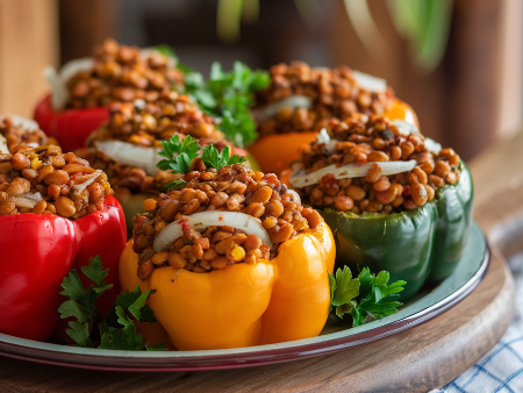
For the log: distance between the orange bell pepper at (242, 297) and the spot at pixel (231, 284)? (Unit: metres) Tell me briefly. Roughly 0.007 meters in a straight line.
Could you work out the distance between the green bell pepper at (408, 237) and the red bell pepper at (70, 123)? (Unit: metres) Tell me briefly. Somewhere around 0.209 meters.
What's the distance to the white onion slice at (350, 171) from the camera position? (Unit: metres) Tell me briefly. Depth: 0.583 meters.
Compared with the orange bell pepper at (242, 297), is the red bell pepper at (70, 123) closer to the camera? Return a boolean. false
Please tell me the depth of the green bell pepper at (408, 237) as seen from the camera. (Unit: metres) Tell me briefly. Maybe 0.577 meters.
Give me the range from the camera to the spot at pixel (231, 284). (Unit: metres) Answer in a sentence. It's 0.517 meters away.
